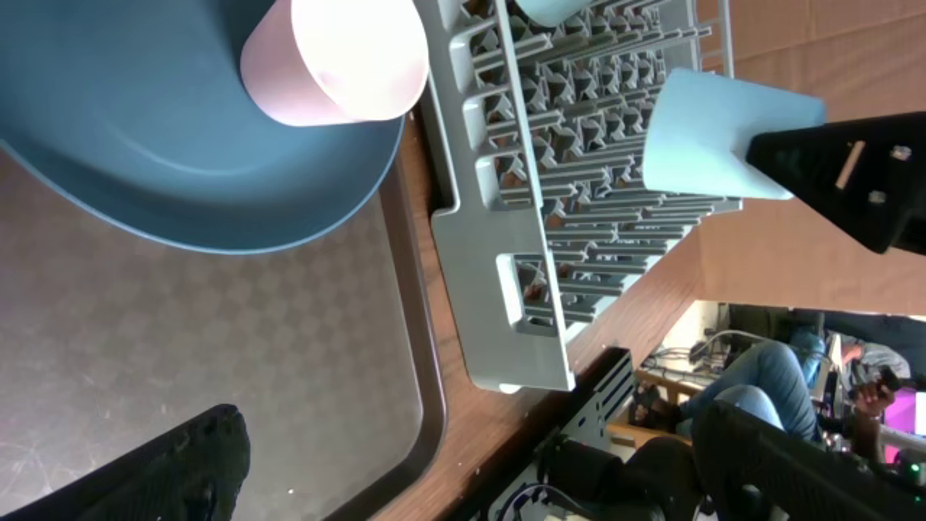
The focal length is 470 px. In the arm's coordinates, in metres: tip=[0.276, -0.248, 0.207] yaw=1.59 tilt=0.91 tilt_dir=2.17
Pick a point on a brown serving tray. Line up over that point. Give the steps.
Brown serving tray: at (155, 332)
Spot straight below the gripper: (160, 322)
Gap right in the image: about -0.001 m
Gap up in the image: about -0.005 m
Image right, in the arm's axes = (cos(yaw), sin(yaw)) = (cos(1.59), sin(1.59)) = (-0.019, 1.000)
Image up, in the arm's axes = (-sin(yaw), cos(yaw)) = (-1.000, -0.019)
Move = gap right * image right + gap up * image up = -0.001 * (-0.019, 1.000) + (-0.005) * (-1.000, -0.019) = (0.005, -0.001) m
Goal = tip + move = (0.276, -0.248) + (0.005, -0.001) = (0.281, -0.249) m
Distance to move = sqrt(0.005^2 + (-0.001)^2) = 0.005 m
Lined up to begin with (within 0.02 m)? 0.005 < 0.02, so yes
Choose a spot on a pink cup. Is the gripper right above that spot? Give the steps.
Pink cup: at (336, 51)
Spot straight below the gripper: (160, 322)
Gap right in the image: about 0.047 m
Gap up in the image: about 0.127 m
Image right, in the arm's axes = (cos(yaw), sin(yaw)) = (cos(1.59), sin(1.59)) = (-0.019, 1.000)
Image up, in the arm's axes = (-sin(yaw), cos(yaw)) = (-1.000, -0.019)
Move = gap right * image right + gap up * image up = 0.047 * (-0.019, 1.000) + 0.127 * (-1.000, -0.019) = (-0.128, 0.045) m
Goal = tip + move = (0.276, -0.248) + (-0.128, 0.045) = (0.148, -0.203) m
Distance to move = sqrt((-0.128)^2 + 0.045^2) = 0.136 m
Lined up (within 0.02 m)? 0.136 >= 0.02, so no
